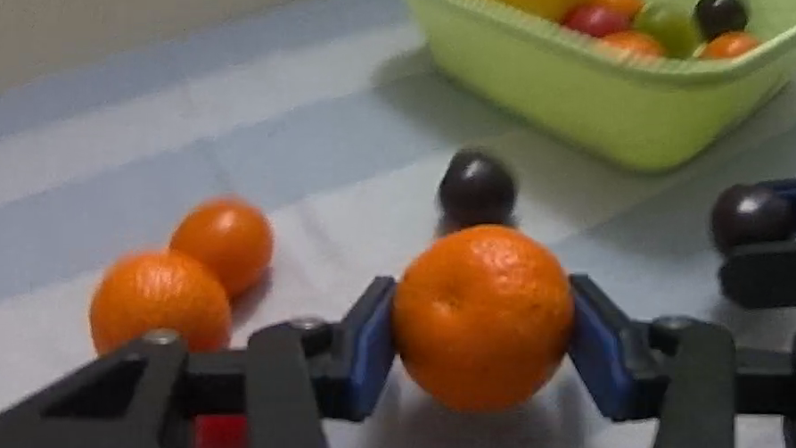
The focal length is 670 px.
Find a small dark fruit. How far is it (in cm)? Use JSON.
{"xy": [477, 186], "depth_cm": 20.7}
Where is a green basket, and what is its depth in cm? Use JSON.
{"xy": [645, 114], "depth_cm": 21.9}
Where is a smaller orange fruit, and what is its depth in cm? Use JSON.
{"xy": [230, 235], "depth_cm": 18.1}
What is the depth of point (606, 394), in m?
0.11
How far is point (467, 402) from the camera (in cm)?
13.1
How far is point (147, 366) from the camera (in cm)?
8.4
